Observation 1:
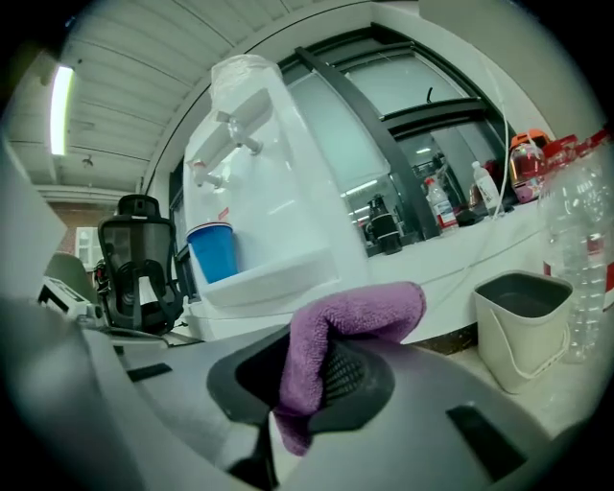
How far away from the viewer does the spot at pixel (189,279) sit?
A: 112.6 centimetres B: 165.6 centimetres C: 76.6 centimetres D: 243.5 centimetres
B

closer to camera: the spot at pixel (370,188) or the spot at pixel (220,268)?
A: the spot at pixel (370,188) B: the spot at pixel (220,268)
B

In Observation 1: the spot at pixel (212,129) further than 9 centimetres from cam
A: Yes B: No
A

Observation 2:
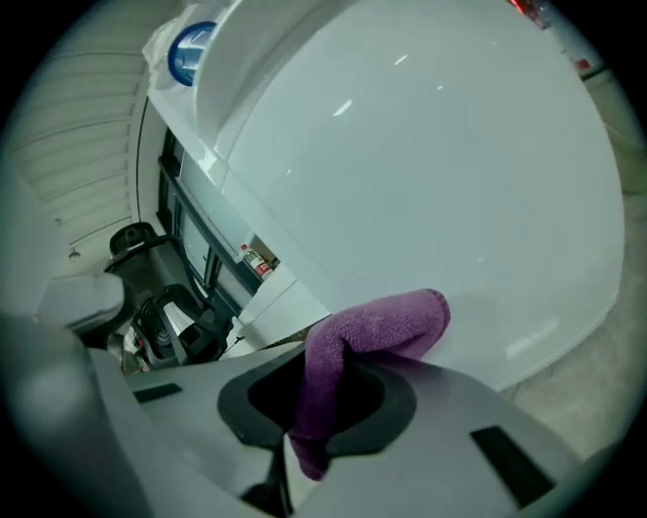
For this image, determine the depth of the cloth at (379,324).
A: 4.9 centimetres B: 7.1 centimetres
B

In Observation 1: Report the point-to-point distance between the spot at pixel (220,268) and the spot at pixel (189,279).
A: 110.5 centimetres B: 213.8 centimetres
B

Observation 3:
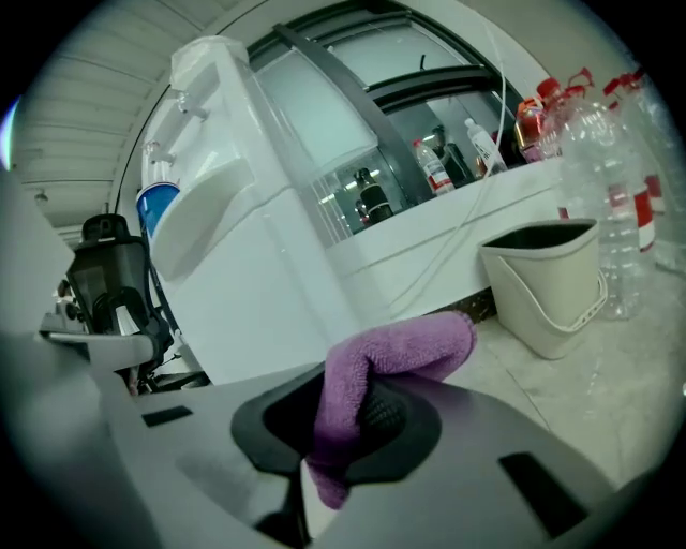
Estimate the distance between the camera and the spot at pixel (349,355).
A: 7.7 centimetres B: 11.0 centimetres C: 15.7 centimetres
A

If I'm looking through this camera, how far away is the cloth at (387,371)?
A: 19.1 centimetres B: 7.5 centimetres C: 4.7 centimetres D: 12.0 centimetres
B

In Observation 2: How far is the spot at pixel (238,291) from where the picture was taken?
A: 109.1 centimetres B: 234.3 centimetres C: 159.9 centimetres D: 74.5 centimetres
C

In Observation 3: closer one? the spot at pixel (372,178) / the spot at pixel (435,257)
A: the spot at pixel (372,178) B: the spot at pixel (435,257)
B

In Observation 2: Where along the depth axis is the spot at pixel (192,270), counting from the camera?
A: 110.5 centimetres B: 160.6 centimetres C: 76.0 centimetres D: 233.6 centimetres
B

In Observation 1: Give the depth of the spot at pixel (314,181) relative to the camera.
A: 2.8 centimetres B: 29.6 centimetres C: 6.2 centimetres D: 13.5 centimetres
D

